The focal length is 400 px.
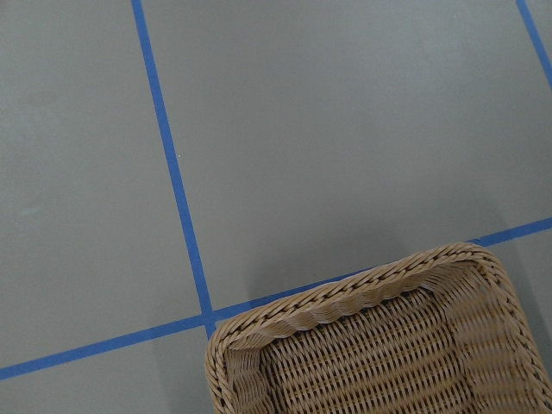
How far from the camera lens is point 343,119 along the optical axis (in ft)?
1.34

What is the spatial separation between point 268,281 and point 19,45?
1.181ft

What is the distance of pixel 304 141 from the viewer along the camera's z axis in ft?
1.33

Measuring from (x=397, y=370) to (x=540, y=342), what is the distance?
5.62 inches

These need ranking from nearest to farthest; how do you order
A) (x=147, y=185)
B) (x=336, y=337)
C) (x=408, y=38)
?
(x=336, y=337) < (x=147, y=185) < (x=408, y=38)

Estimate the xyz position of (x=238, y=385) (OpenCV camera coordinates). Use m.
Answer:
(-0.030, 0.140, 0.317)

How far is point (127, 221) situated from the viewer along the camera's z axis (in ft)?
1.27

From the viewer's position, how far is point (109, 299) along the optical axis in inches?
14.72

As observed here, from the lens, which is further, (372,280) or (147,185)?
(147,185)

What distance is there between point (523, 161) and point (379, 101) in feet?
0.52

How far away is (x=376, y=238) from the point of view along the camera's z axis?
15.27 inches

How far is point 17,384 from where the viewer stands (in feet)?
1.17

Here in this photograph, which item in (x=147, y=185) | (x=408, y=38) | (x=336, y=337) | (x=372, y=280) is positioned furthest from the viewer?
(x=408, y=38)

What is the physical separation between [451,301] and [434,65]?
0.800 ft

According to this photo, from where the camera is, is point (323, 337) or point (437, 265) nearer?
point (437, 265)

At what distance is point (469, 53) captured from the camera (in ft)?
1.39

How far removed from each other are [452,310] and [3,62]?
507mm

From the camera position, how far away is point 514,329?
30.5 cm

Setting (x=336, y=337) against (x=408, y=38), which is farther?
(x=408, y=38)

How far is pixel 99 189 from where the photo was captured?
0.39 metres

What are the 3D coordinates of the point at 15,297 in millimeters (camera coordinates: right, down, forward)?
(-243, 84, 373)

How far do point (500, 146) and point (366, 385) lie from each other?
271mm

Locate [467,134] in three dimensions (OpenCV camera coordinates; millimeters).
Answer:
(195, -75, 409)
